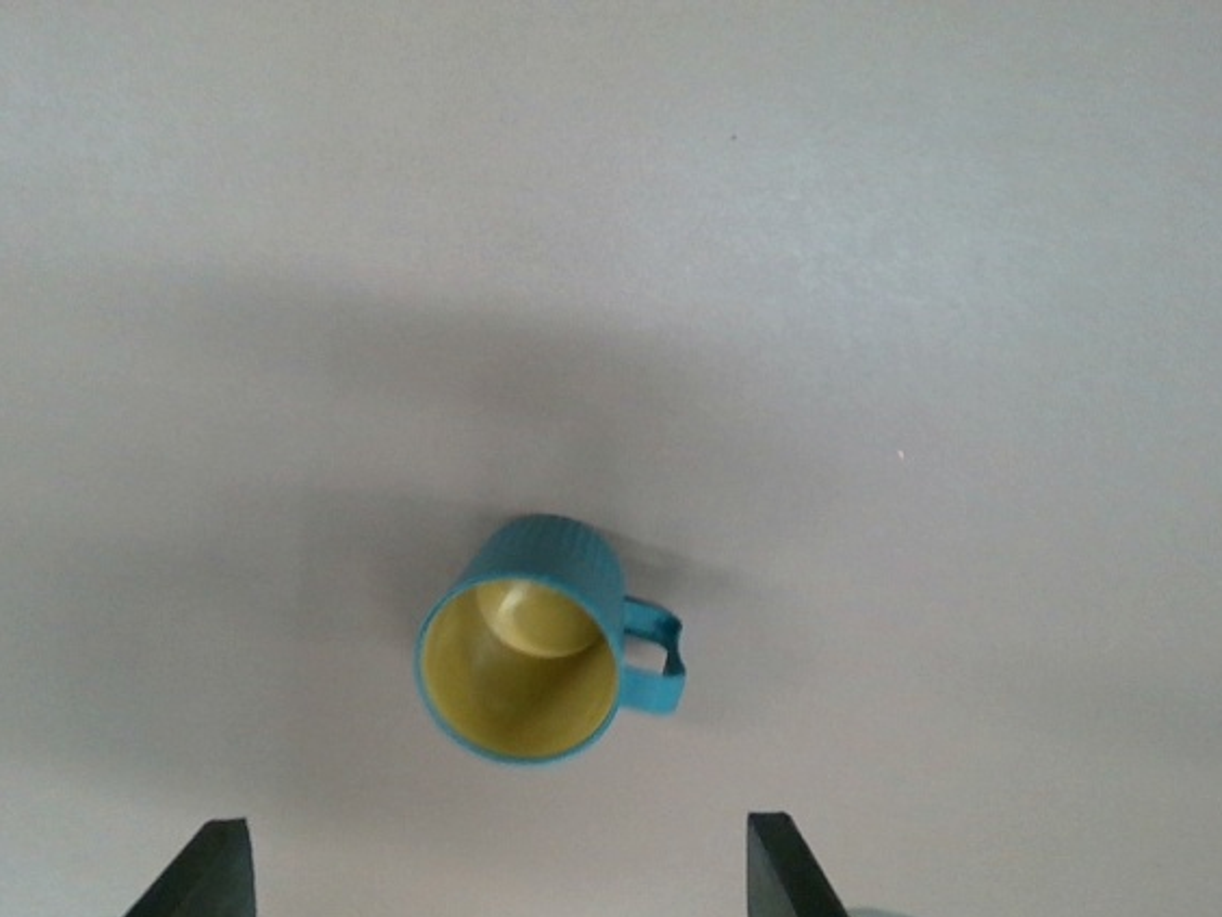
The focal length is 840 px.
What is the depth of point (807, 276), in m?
0.360
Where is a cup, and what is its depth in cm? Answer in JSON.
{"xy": [525, 668], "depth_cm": 40.8}
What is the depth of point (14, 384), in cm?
42.7
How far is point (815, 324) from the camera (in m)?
0.365
